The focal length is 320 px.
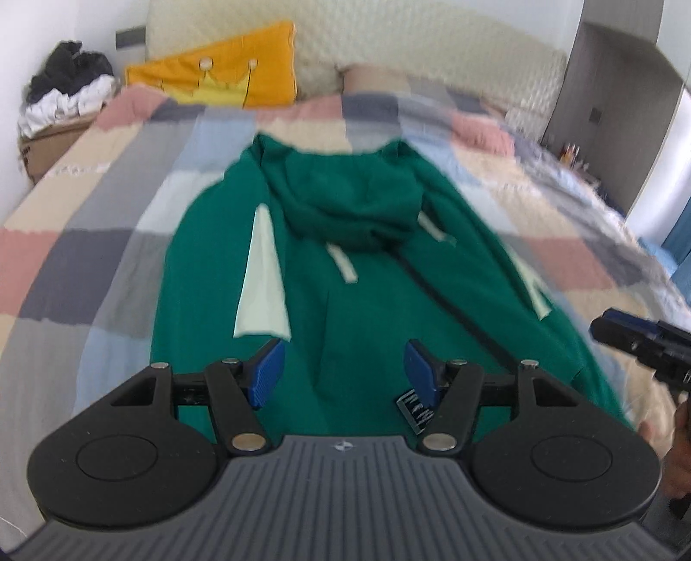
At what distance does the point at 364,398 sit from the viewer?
28.8 cm

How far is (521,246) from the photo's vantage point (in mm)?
581

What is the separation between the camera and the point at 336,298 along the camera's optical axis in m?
0.37

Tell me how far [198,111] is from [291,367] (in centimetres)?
78.9

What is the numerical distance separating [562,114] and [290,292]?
63.72 inches

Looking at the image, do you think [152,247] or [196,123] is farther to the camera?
[196,123]

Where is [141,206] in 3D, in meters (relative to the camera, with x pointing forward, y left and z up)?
(0.467, 0.348, 0.112)

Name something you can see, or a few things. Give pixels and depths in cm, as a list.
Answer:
- patchwork quilt (87, 242): 38.3 cm
- green hoodie (346, 276): 39.3 cm

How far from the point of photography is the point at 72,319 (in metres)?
0.28

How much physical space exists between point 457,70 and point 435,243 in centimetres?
101.9

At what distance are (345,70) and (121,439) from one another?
1240mm

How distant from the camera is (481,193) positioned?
28.23 inches

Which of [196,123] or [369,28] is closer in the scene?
[196,123]

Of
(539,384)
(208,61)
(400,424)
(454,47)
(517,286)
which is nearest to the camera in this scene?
(539,384)

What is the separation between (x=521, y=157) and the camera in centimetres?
92.5

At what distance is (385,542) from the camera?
3.6 centimetres

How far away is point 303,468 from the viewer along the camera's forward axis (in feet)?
0.17

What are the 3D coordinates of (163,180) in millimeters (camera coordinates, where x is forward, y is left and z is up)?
(531, 348, 175)
